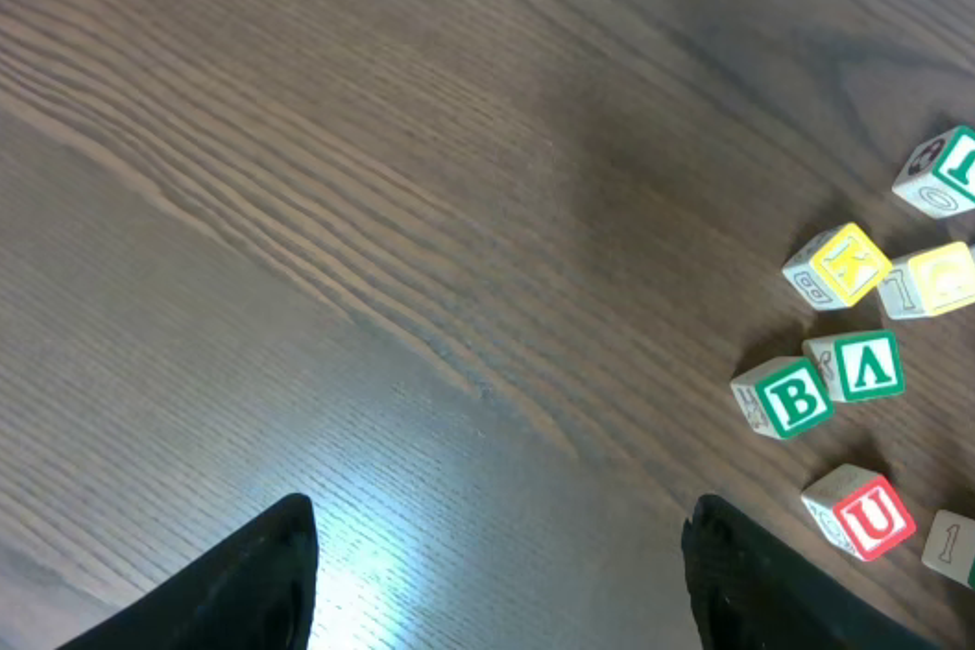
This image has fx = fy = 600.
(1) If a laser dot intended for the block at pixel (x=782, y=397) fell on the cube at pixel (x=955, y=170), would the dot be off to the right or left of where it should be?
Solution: right
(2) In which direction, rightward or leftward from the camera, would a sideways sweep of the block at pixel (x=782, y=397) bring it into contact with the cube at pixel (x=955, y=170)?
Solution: rightward
